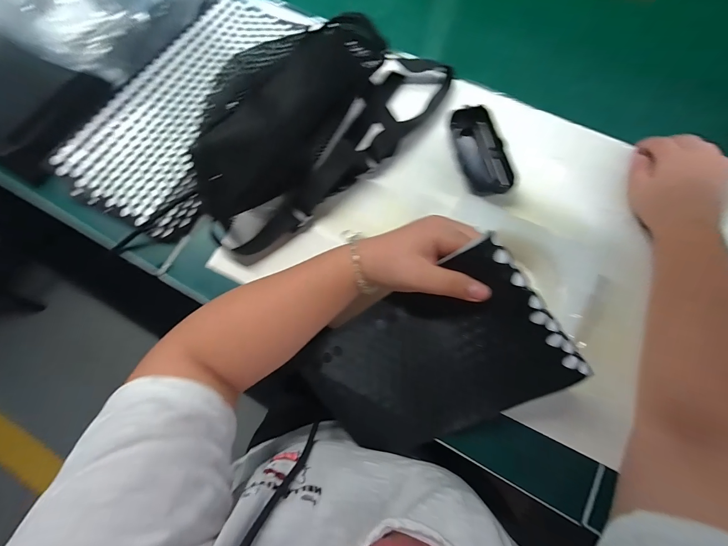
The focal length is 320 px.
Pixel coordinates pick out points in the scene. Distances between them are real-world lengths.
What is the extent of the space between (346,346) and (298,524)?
0.135m

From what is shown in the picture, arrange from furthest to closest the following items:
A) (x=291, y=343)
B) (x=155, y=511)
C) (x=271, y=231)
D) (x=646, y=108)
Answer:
(x=646, y=108)
(x=271, y=231)
(x=291, y=343)
(x=155, y=511)

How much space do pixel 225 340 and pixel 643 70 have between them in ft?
2.450

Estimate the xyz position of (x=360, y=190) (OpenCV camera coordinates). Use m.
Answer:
(-0.004, -0.093, 0.361)

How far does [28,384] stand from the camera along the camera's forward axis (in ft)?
3.460

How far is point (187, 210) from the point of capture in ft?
1.177

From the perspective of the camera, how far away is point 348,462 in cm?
28.5

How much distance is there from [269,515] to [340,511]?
5.2 cm

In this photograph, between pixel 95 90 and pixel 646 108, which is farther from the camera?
pixel 646 108

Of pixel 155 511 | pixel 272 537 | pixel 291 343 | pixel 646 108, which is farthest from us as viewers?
pixel 646 108

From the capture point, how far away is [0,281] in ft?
3.649

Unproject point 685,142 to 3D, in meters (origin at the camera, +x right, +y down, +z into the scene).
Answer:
(0.336, -0.136, 0.337)

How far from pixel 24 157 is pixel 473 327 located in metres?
0.508

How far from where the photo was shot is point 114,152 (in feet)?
1.213

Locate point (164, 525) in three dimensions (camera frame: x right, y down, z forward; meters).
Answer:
(-0.106, 0.134, 0.172)

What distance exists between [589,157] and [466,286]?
0.836ft

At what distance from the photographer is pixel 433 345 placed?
0.280 metres

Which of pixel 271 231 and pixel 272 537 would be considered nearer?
pixel 272 537

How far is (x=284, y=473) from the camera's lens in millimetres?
250

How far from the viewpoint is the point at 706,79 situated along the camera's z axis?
442mm

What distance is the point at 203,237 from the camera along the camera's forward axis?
1.176 ft

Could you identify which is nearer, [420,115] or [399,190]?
[399,190]

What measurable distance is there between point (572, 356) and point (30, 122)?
581 mm
